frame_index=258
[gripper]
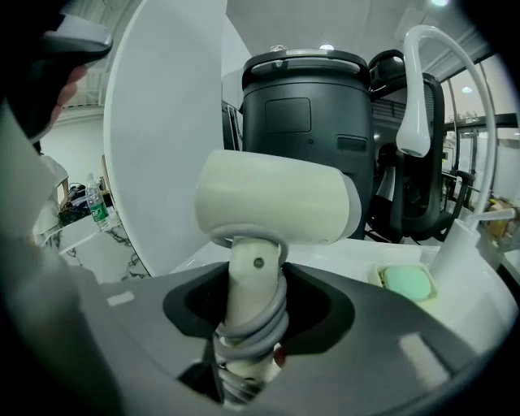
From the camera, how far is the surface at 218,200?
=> The distance between the lens and the surface at 218,200 is 7.0 cm.
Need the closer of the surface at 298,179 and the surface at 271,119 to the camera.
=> Between the surface at 298,179 and the surface at 271,119, the one more in the foreground is the surface at 298,179.
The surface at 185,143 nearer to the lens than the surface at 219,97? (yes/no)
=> yes
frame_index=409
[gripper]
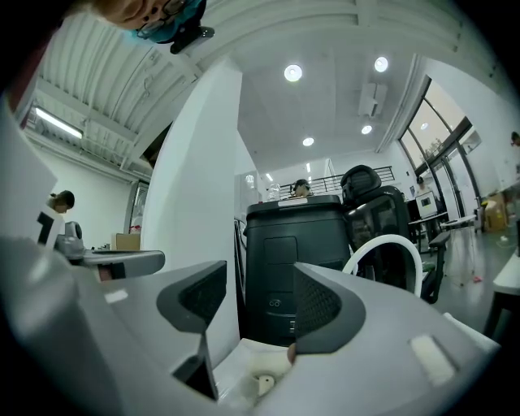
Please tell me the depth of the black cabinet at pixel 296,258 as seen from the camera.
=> The distance between the lens and the black cabinet at pixel 296,258 is 51.0 cm.
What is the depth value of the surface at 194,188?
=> The camera sees the surface at 194,188 at a depth of 31.4 cm.
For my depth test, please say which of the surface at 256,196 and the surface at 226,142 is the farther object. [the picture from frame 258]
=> Checking the surface at 256,196 against the surface at 226,142, the farther from the camera turns out to be the surface at 226,142.
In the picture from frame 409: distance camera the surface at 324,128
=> Looking through the camera, the surface at 324,128 is about 417.7 cm away.
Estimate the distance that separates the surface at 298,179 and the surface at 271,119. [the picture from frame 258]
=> The straight-line distance between the surface at 298,179 and the surface at 271,119 is 41.7 cm.
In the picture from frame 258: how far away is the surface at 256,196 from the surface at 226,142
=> The Euclidean distance from the surface at 226,142 to the surface at 256,196 measures 76.0 cm.
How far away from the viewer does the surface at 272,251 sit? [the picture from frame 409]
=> The estimated depth of the surface at 272,251 from the camera is 55.1 cm.
